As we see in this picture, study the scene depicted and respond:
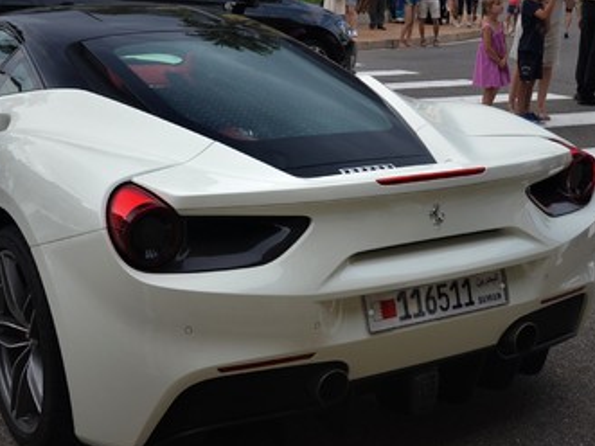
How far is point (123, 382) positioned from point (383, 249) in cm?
85

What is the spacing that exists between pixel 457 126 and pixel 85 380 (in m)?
1.70

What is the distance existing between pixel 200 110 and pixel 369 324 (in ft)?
3.33

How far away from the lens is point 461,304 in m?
3.00

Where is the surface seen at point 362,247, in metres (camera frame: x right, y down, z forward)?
(0.19, 0.07, 2.80)

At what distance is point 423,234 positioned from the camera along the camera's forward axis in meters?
2.93

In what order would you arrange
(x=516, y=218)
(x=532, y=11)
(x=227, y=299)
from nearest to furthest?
(x=227, y=299) → (x=516, y=218) → (x=532, y=11)

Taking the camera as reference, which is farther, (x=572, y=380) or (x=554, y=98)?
(x=554, y=98)

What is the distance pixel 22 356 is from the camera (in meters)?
3.27

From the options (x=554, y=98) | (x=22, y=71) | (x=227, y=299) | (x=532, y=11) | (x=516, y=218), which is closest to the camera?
(x=227, y=299)

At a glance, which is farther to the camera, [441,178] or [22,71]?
[22,71]

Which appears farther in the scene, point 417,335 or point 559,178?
point 559,178

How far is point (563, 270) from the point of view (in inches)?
129

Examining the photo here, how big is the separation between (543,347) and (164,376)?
1.40 meters

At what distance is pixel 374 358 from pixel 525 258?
63 centimetres

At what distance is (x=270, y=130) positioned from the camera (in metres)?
3.26

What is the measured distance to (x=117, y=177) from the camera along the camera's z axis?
2805 mm

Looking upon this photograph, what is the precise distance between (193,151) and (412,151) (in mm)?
776

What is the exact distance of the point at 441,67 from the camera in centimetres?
1578

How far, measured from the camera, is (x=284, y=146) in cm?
314

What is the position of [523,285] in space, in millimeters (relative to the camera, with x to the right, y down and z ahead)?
(738, 202, 3157)

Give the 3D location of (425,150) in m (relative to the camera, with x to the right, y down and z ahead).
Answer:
(0.44, -0.25, 3.30)

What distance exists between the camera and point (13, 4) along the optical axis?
926cm
